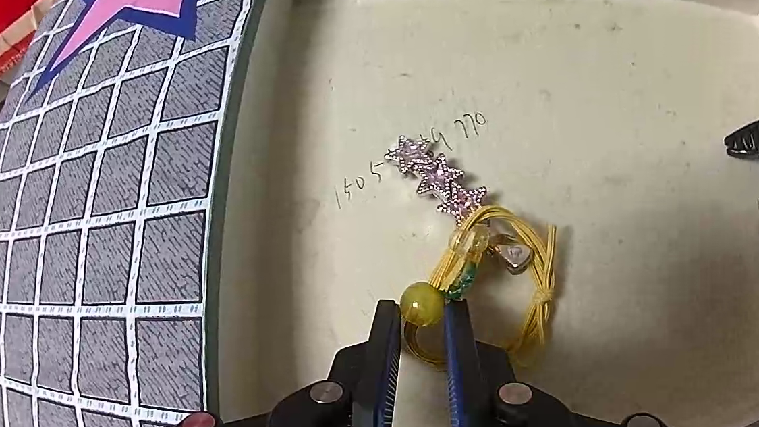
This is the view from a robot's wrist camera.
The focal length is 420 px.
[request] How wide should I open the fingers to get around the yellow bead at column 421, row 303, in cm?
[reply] 1.3 cm
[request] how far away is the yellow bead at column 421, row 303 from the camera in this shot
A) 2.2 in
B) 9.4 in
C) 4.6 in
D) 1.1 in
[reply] C
